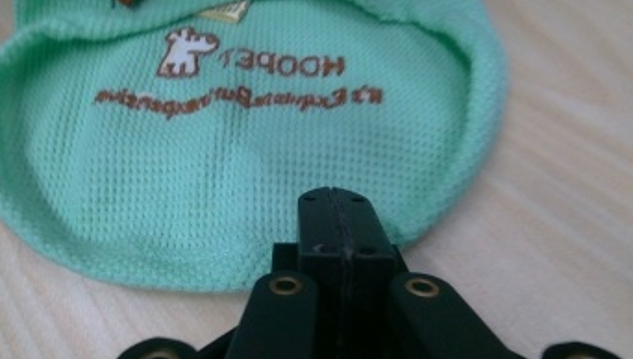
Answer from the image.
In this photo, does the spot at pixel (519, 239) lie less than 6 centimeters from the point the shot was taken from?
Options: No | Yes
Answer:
No
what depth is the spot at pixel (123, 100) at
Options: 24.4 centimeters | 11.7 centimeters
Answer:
11.7 centimeters
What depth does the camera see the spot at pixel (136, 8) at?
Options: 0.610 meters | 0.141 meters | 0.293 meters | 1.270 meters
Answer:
0.141 meters
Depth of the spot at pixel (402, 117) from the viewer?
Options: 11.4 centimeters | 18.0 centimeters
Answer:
11.4 centimeters
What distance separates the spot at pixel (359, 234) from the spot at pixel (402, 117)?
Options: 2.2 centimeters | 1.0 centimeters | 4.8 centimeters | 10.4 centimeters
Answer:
4.8 centimeters
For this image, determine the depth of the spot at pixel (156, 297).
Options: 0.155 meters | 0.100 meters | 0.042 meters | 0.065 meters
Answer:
0.100 meters
